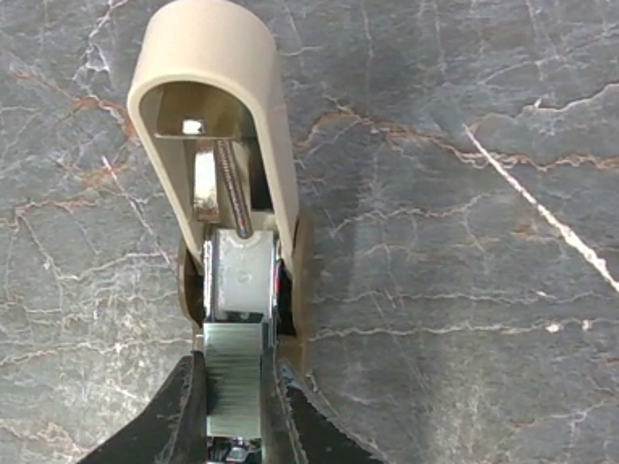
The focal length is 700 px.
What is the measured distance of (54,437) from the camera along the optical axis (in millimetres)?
174

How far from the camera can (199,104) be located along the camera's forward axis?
0.353ft

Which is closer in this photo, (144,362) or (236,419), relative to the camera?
(236,419)

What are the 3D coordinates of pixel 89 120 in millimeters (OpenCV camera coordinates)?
(-57, -28, 177)

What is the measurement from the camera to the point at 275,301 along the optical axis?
14.8 cm

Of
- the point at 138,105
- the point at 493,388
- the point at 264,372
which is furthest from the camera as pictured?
the point at 493,388

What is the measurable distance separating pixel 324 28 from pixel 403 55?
0.066ft

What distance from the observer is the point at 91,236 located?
176 millimetres

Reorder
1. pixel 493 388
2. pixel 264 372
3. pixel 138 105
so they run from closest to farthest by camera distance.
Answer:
pixel 138 105, pixel 264 372, pixel 493 388

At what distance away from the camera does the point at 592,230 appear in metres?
0.165

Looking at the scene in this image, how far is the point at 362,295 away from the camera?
169 millimetres

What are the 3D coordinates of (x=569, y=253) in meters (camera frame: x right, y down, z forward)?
(0.059, 0.005, 0.165)

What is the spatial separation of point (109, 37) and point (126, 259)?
56mm

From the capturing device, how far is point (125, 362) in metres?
0.173

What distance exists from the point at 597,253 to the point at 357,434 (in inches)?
2.71

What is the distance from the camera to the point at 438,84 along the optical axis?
17.0cm

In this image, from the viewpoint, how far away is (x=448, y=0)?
17.1cm

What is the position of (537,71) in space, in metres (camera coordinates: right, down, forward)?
(0.051, -0.036, 0.168)

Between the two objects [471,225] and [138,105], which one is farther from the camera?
[471,225]

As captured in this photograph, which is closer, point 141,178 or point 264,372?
point 264,372

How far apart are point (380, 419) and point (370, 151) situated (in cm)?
6.4

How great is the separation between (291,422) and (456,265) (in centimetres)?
7.8

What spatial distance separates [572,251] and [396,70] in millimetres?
58
